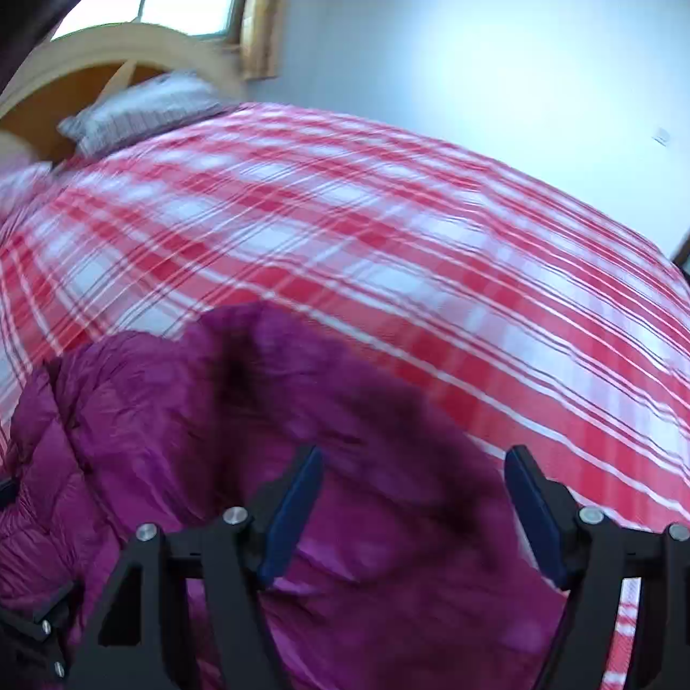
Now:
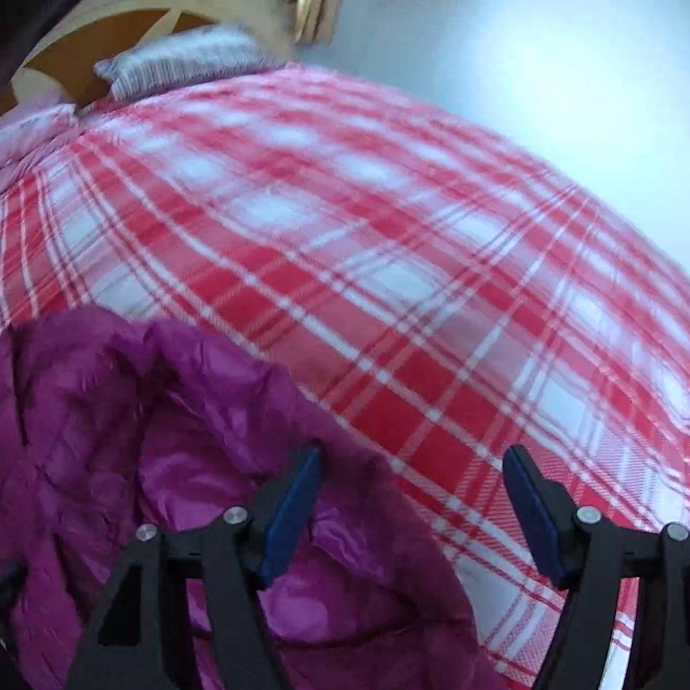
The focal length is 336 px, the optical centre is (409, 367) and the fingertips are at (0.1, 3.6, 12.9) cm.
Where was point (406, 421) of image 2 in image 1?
[424, 381]
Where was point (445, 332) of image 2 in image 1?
[439, 313]
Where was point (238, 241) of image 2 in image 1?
[248, 267]
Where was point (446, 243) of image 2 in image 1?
[425, 243]
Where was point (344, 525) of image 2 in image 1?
[397, 465]
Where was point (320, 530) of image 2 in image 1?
[374, 474]
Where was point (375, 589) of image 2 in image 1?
[425, 520]
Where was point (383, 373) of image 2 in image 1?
[396, 350]
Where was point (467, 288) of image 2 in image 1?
[449, 278]
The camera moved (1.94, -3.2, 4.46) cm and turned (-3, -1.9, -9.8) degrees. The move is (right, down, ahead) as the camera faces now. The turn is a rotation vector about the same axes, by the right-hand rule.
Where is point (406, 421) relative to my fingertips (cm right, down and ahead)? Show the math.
Same point in image 1: (424, 381)
Lens distortion: small
Corrected for the turn = (424, 381) rotated by (3, 1.9, 9.8) degrees = (434, 367)
Shift in y = 367 - 421 = -54 px
Pixels from centre = 367 - 367 = 0 px
Depth = (focal length * move down - pixels from centre * move ahead) / shift = (336 * (-3.2) - 0 * 4.46) / (-54) = (-1075.2 - 0) / (-54) = -1075.2 / (-54) = 19.9 cm
Right of the camera = (x - centre x) * depth / focal length = (406 - 409) * 19.9 / 336 = -0.2 cm
Down from the camera = (y - centre y) * depth / focal length = (421 - 367) * 19.9 / 336 = 3.2 cm
From the fingertips = (right, down, depth) - fingertips = (-0.2, 3.2, 19.9) - (0.1, 3.6, 12.9) = (-0.3, -0.4, 7.0) cm
Would the fingertips close on that exact spot? no
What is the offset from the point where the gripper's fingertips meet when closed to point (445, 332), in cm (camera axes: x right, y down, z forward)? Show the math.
Same point in image 1: (439, 313)
Lens distortion: small
Corrected for the turn = (439, 313) rotated by (3, 1.9, 9.8) degrees = (461, 302)
Shift in y = 302 - 332 = -30 px
Pixels from centre = 302 - 367 = -65 px
Depth = (focal length * move down - pixels from centre * move ahead) / shift = (336 * (-3.2) - (-65) * 4.46) / (-30) = (-1075.2 - (-289.9)) / (-30) = -785.3 / (-30) = 26.2 cm
Right of the camera = (x - centre x) * depth / focal length = (445 - 409) * 26.2 / 336 = 2.8 cm
Down from the camera = (y - centre y) * depth / focal length = (332 - 367) * 26.2 / 336 = -2.7 cm
From the fingertips = (right, down, depth) - fingertips = (2.8, -2.7, 26.2) - (0.1, 3.6, 12.9) = (2.7, -6.3, 13.3) cm
Would the fingertips close on that exact spot? no
